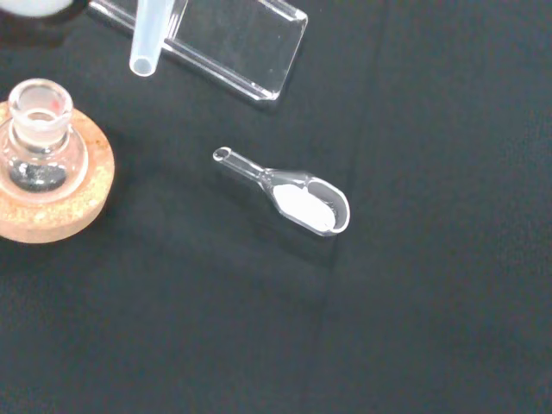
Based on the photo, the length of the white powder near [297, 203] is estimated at 5 centimeters.
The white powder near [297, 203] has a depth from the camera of 37 centimeters.
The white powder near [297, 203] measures 2 centimeters across.
